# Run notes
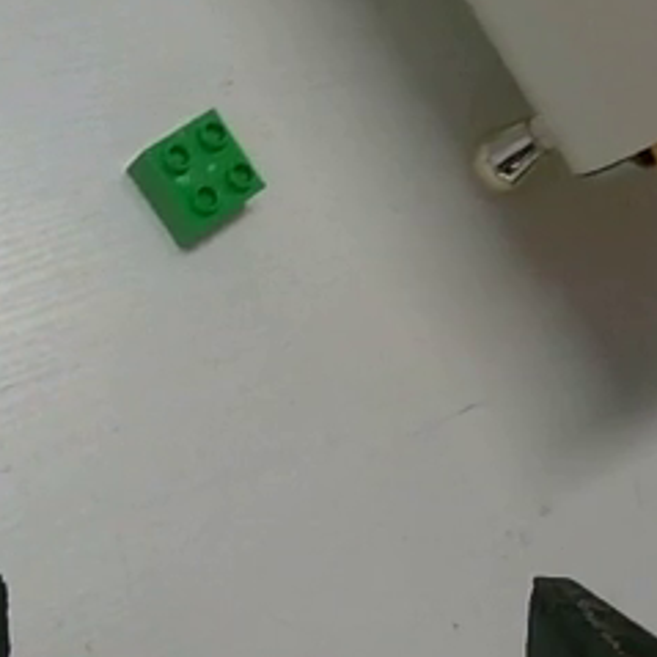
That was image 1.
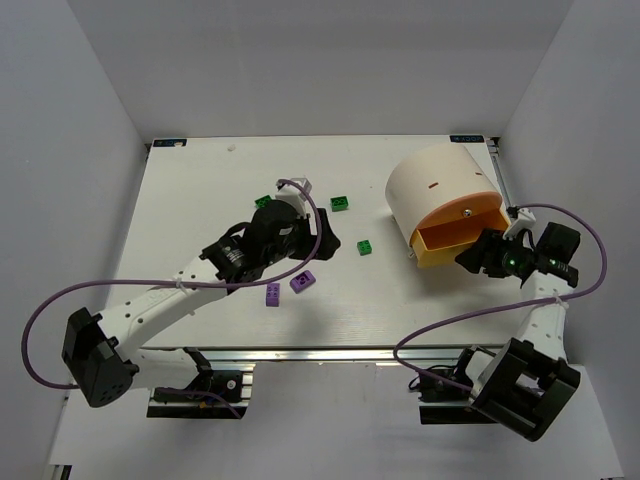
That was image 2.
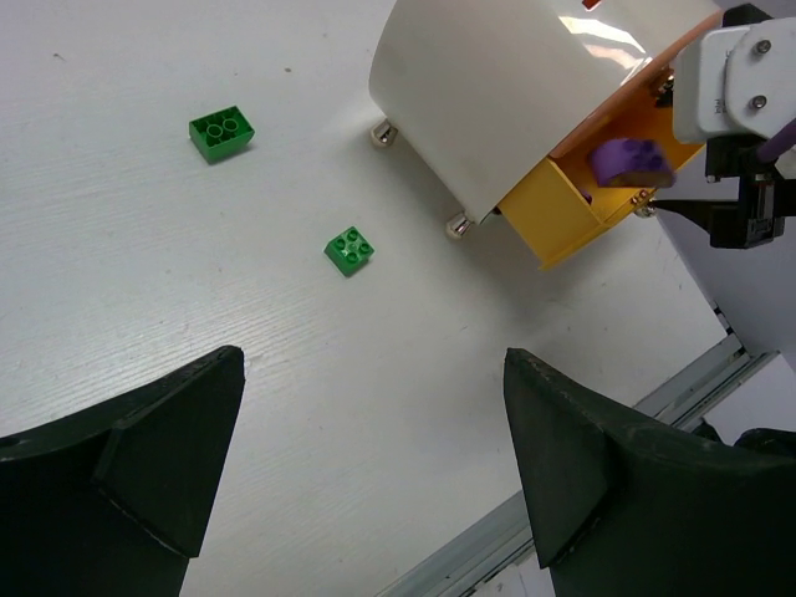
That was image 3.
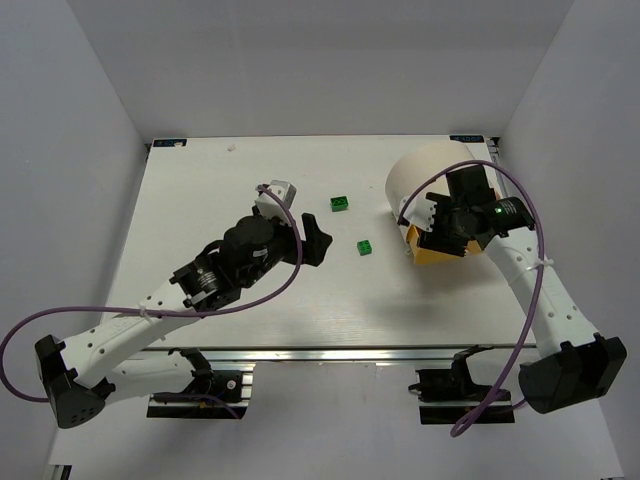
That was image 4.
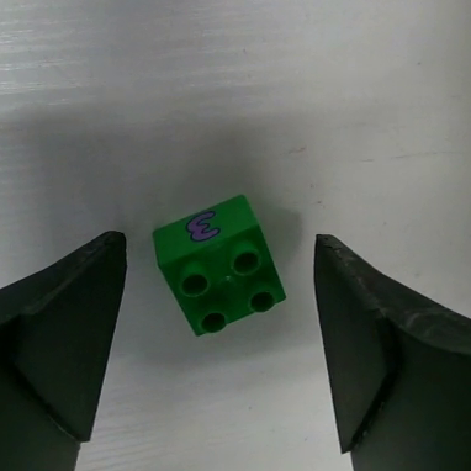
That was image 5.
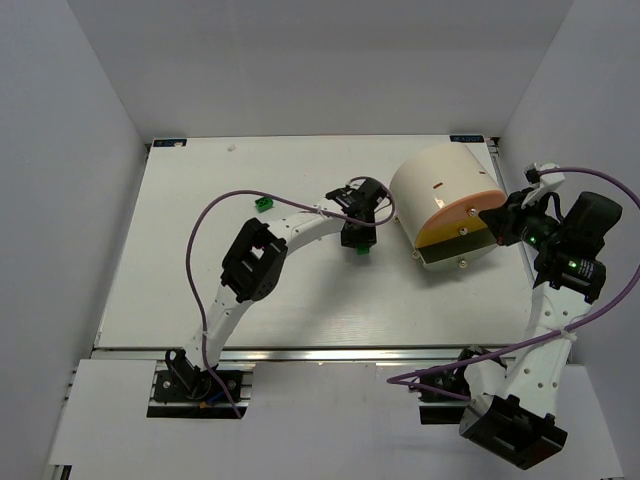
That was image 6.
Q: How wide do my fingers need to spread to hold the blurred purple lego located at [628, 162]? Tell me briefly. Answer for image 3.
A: The width of the blurred purple lego located at [628, 162] is 3.5 centimetres.
